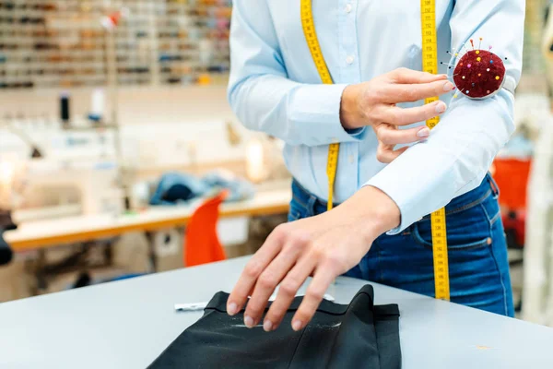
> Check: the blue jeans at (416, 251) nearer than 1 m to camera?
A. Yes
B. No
B
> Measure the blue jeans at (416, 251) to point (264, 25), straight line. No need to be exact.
0.5 m.
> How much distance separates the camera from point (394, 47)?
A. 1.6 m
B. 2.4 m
A
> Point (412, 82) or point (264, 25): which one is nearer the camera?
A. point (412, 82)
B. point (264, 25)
A
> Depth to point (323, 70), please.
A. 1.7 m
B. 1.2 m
A
